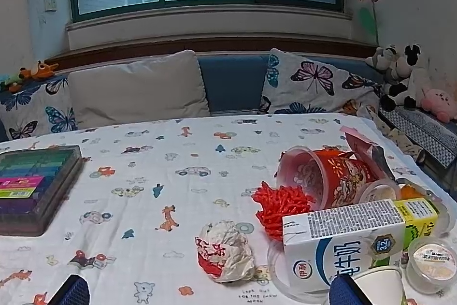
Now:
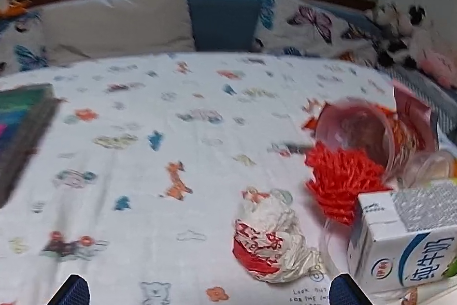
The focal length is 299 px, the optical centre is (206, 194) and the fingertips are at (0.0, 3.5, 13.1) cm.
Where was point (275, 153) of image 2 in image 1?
[247, 197]
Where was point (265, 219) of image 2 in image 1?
[215, 237]
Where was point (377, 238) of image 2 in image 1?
[286, 243]
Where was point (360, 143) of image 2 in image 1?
[318, 183]
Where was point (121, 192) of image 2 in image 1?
[129, 226]
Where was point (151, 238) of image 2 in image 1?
[146, 256]
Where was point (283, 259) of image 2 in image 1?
[226, 263]
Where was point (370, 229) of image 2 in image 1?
[284, 239]
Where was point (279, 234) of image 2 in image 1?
[222, 245]
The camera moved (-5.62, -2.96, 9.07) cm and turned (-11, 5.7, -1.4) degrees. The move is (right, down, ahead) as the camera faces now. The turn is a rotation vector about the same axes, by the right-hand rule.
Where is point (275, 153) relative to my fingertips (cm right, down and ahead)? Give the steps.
Same point in image 1: (247, 197)
Lens distortion: small
Without the rotation = (247, 197) rotated by (11, -5.7, 1.4) degrees = (218, 140)
Parallax in x = 218 - 275 = -57 px
Pixels from centre = 218 - 206 = 12 px
Depth = (focal length * move right - pixels from centre * move ahead) / parallax = (299 * (-5.62) - 12 * 9.07) / (-57) = (-1680.38 - 108.84) / (-57) = -1789.22 / (-57) = 31.4 cm
Right of the camera ~ 7.4 cm
Down from the camera ~ -4.4 cm
Offset = (right, down, depth) - fingertips = (7.4, -4.4, 31.4) - (0.0, 3.5, 13.1) = (7.4, -7.9, 18.3) cm
Is that point where the fingertips would close? no
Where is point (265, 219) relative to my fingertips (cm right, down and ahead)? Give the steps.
Same point in image 1: (215, 237)
Lens distortion: small
Without the rotation = (215, 237) rotated by (11, -5.7, 1.4) degrees = (185, 179)
Parallax in x = 185 - 265 = -80 px
Pixels from centre = 185 - 206 = -21 px
Depth = (focal length * move right - pixels from centre * move ahead) / parallax = (299 * (-5.62) - (-21) * 9.07) / (-80) = (-1680.38 - (-190.47)) / (-80) = -1489.91 / (-80) = 18.6 cm
Right of the camera = (x - centre x) * depth / focal length = (265 - 206) * 18.6 / 299 = 3.7 cm
Down from the camera = (y - centre y) * depth / focal length = (219 - 194) * 18.6 / 299 = 1.6 cm
Offset = (right, down, depth) - fingertips = (3.7, 1.6, 18.6) - (0.0, 3.5, 13.1) = (3.7, -1.9, 5.5) cm
Is that point where the fingertips would close? no
